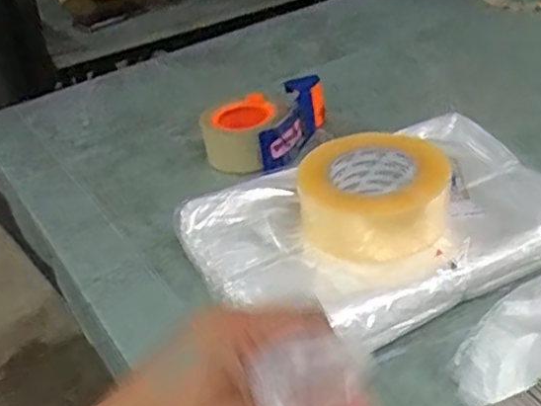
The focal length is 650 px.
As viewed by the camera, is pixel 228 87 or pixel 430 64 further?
pixel 228 87

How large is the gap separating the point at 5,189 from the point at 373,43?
0.614 meters

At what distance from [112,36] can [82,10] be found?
16.35 inches

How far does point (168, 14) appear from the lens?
6.235 feet

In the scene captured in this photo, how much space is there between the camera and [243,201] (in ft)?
2.074

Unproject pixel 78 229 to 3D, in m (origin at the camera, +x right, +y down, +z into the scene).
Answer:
(-0.211, 0.029, 0.716)

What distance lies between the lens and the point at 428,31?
1046mm

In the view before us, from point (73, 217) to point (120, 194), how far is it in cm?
5.9

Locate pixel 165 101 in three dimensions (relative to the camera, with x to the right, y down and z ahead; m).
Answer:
(-0.168, -0.163, 1.038)

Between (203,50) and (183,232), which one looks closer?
(183,232)

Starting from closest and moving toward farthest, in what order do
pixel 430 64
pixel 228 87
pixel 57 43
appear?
1. pixel 430 64
2. pixel 228 87
3. pixel 57 43

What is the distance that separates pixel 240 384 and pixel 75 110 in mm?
836

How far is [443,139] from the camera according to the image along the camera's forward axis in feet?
2.244

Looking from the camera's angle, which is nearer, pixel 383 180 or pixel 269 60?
pixel 383 180

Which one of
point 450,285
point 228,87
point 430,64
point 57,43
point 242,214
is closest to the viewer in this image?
point 450,285

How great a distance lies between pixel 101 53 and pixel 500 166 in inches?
53.97

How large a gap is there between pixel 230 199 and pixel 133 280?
0.420 feet

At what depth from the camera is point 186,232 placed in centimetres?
61.2

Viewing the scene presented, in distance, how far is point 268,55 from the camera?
3.679ft

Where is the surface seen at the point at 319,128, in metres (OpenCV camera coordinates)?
(0.063, -0.095, 0.830)

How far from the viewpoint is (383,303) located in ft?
1.660

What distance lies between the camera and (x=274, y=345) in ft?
0.795

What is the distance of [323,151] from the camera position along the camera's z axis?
1.956ft
